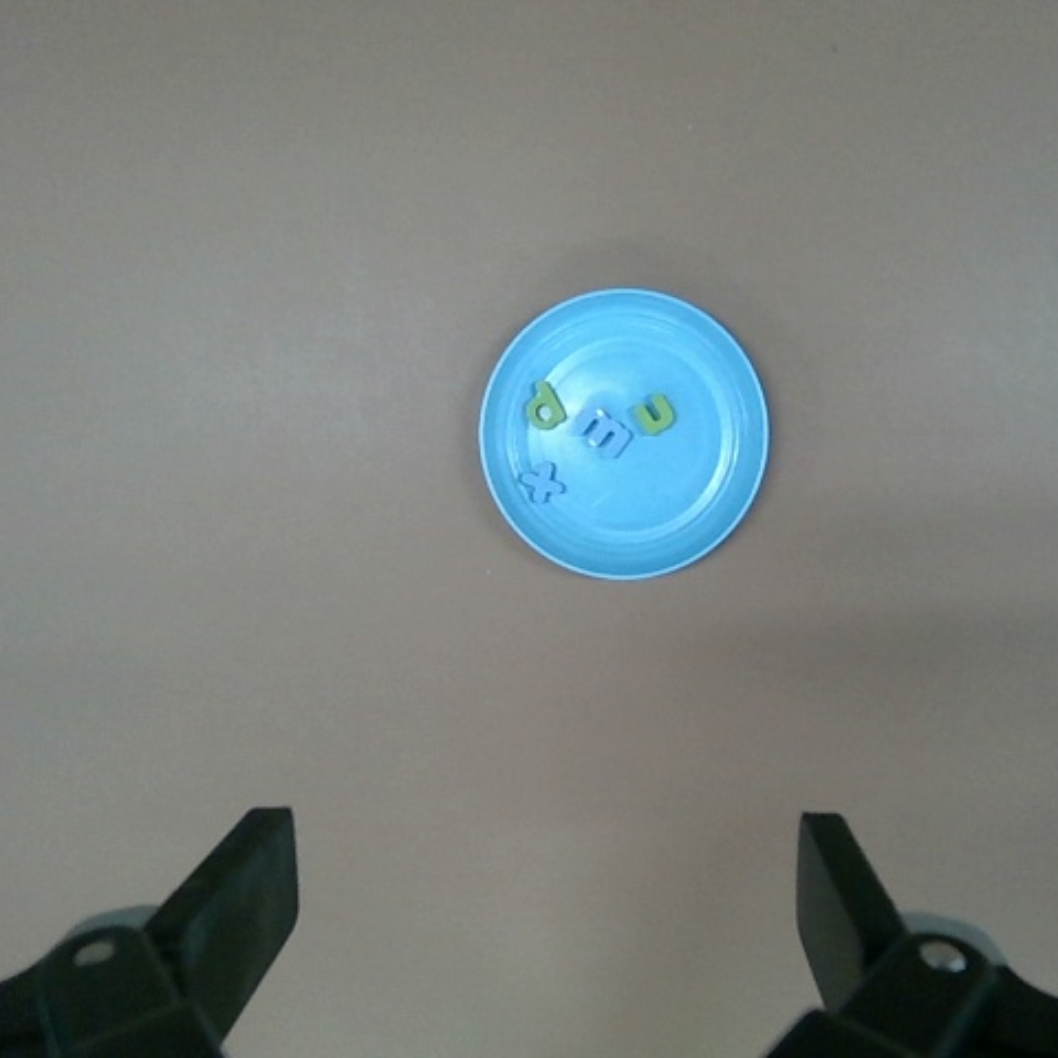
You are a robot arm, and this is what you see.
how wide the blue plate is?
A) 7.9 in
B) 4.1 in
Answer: A)
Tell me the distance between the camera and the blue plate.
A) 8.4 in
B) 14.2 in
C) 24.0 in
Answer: C)
